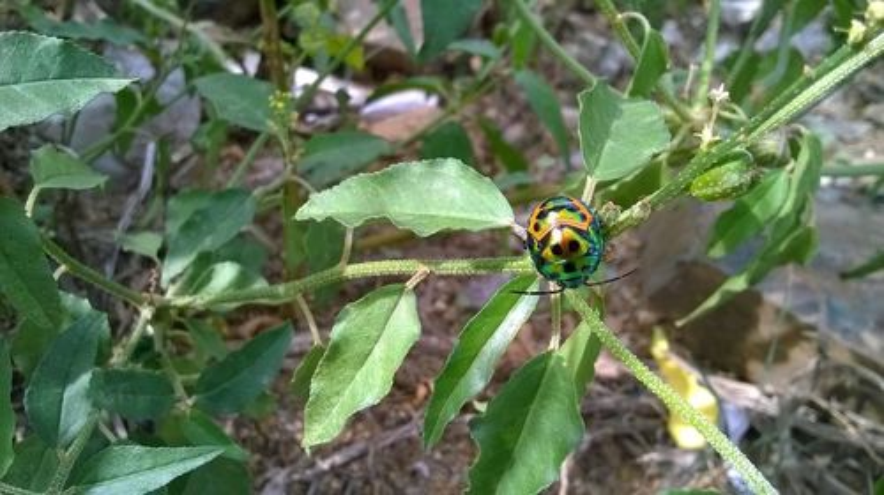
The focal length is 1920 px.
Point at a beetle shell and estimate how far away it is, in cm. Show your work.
Pixel: (564, 241)
Edge pixels: (554, 197), (575, 285)
Span in the image = sqrt((575 - 554)^2 + (285 - 197)^2) = 90 px
Real span ≈ 1.2 cm
Depth = focal length * real span / span in the image = 1920 * 1.2 / 90 = 25.6 cm
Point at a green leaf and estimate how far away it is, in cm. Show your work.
Pixel: (416, 198)
Edge pixels: (297, 211), (504, 198)
Span in the image = sqrt((504 - 297)^2 + (211 - 198)^2) = 207 px
Real span ≈ 2.8 cm
Depth = focal length * real span / span in the image = 1920 * 2.8 / 207 = 26.0 cm
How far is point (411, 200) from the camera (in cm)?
25.8
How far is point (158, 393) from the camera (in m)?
0.292
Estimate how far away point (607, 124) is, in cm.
27.2
